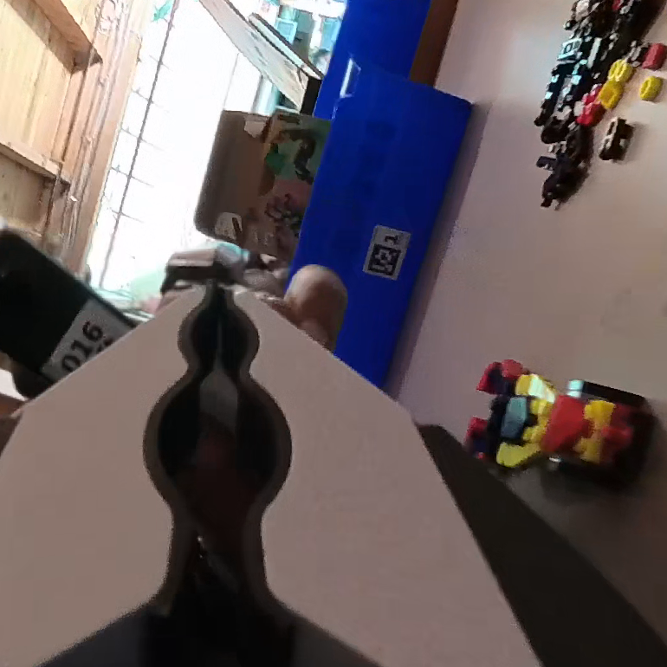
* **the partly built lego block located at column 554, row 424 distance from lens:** 204 millimetres
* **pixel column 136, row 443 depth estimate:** 87 millimetres
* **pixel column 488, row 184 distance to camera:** 460 millimetres
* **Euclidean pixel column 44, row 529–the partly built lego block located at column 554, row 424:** 159 millimetres
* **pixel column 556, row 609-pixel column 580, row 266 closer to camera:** Pixel column 556, row 609
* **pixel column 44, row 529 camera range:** 73 millimetres
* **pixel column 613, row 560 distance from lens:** 193 millimetres
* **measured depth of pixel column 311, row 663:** 70 millimetres
